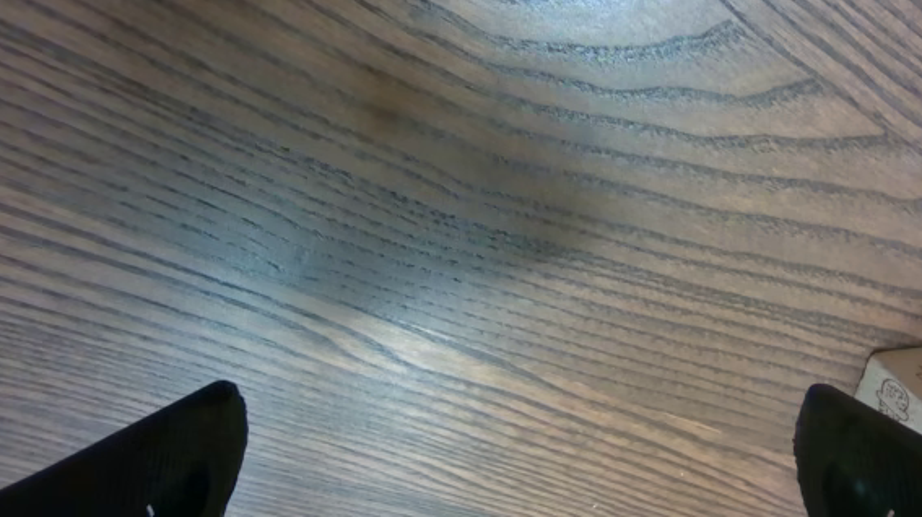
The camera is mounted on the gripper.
How far would my fingertips travel in a straight line to get to the red-faced cube at <921, 386>? No need to be exact. Answer in a sentence.
Right now, the red-faced cube at <921, 386> is 17 cm from the gripper tips.
